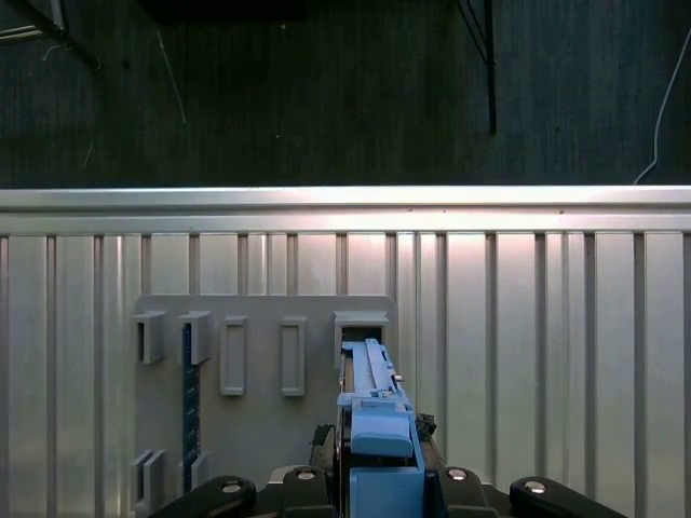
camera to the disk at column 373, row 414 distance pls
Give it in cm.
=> Approximately 13 cm.
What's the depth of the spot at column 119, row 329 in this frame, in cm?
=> Somewhere near 34 cm.
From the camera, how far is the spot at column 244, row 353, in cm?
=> The spot at column 244, row 353 sits about 33 cm away.
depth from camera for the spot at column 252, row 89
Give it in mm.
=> Maybe 1167 mm.
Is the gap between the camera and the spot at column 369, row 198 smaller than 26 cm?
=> no
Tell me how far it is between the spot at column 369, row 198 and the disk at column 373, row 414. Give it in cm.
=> 23 cm or so.
